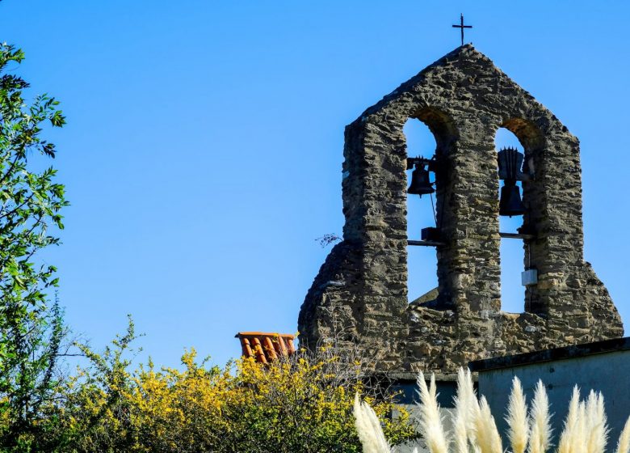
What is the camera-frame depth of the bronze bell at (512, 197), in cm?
2314.1
